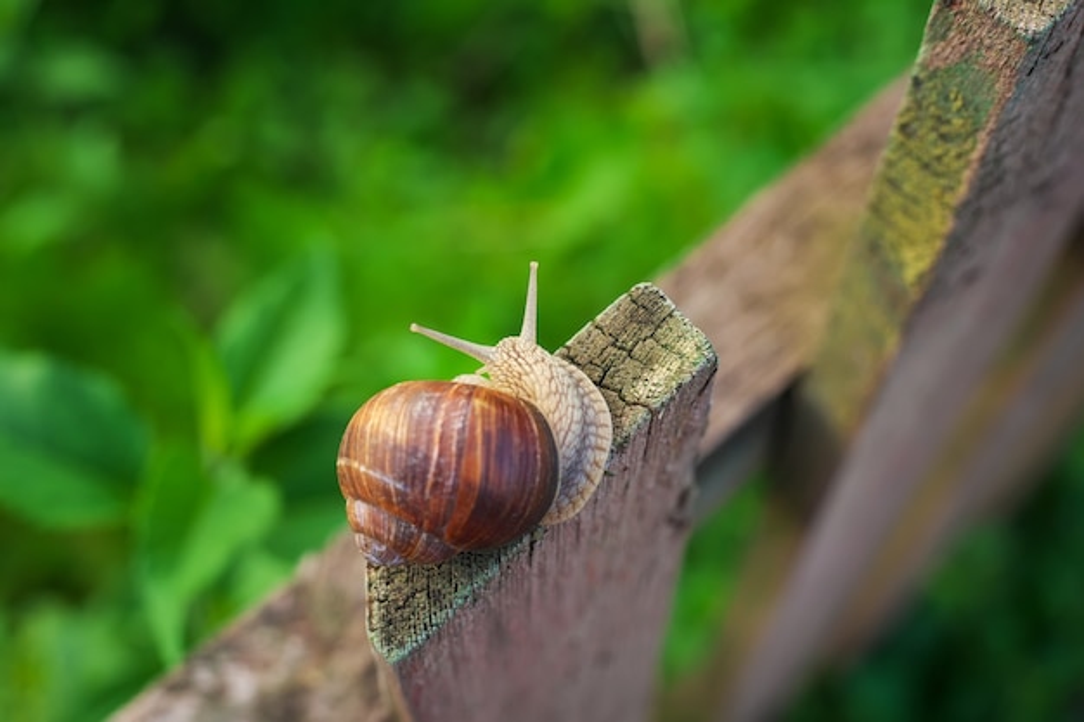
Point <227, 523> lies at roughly 31.7 centimetres from the camera.
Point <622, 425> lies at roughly 23.3 centimetres from the camera.
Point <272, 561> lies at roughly 34.2 centimetres from the camera.
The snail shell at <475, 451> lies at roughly 24.9 centimetres from the camera.
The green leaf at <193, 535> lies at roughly 32.5 centimetres from the camera.
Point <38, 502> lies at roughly 33.4 centimetres from the camera.
